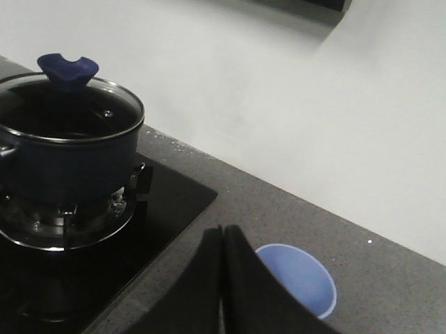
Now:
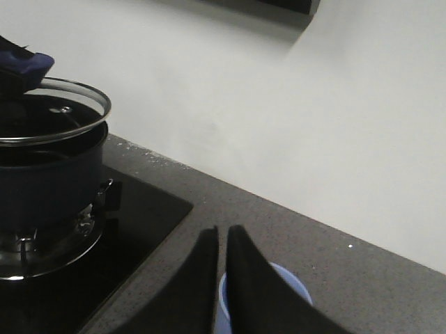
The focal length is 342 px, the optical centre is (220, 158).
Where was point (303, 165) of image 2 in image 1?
[327, 159]
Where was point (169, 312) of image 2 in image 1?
on the gripper
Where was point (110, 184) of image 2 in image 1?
[142, 167]
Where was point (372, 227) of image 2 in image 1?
[393, 224]
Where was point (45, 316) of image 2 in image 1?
[82, 285]
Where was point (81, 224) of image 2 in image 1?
[114, 204]
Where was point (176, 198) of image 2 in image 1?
[201, 186]
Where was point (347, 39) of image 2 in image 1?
[378, 36]
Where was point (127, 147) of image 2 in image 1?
[155, 136]
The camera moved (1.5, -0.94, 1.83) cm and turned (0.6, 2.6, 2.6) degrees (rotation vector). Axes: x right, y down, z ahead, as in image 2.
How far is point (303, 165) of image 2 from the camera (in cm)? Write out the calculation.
Same point in image 1: (327, 159)
Lens distortion: small
Corrected for the turn = (327, 159) rotated by (-0.6, -2.6, -2.6) degrees = (310, 158)
Parallax in x = 310 − 303 = 7 px, too small to triangulate
Depth ≈ 54.7 cm
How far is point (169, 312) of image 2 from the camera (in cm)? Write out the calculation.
Same point in image 1: it moves with the camera, so can't triangulate
Depth ≈ 6.7 cm
